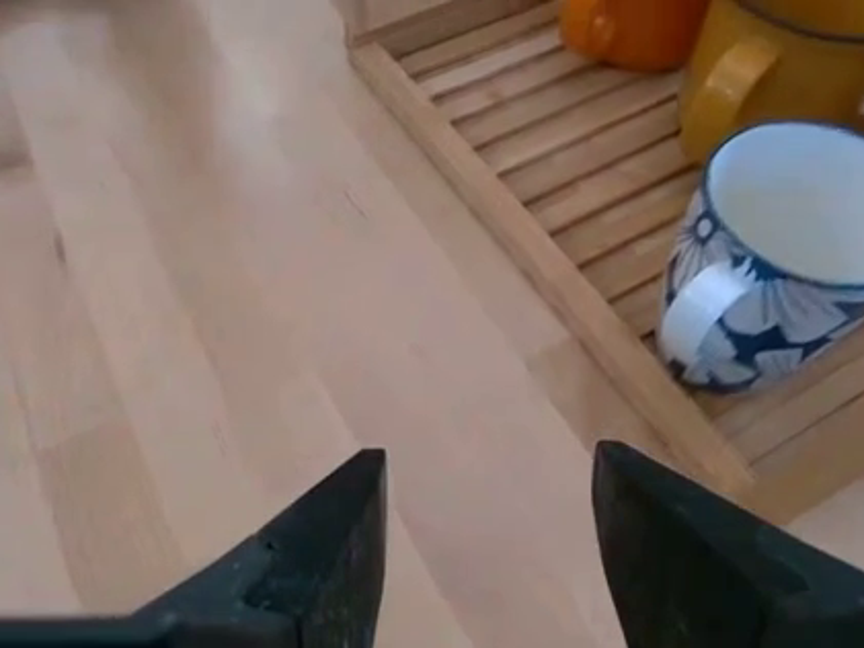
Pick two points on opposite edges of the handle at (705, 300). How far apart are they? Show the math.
Actual size ≈ 4.4 cm
Endpoints: (665, 354), (731, 268)
Size in the image = √((731 - 665)² + (354 - 268)²) = 108 px
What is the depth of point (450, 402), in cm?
33.8
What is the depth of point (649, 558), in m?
0.085
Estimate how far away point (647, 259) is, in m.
0.371
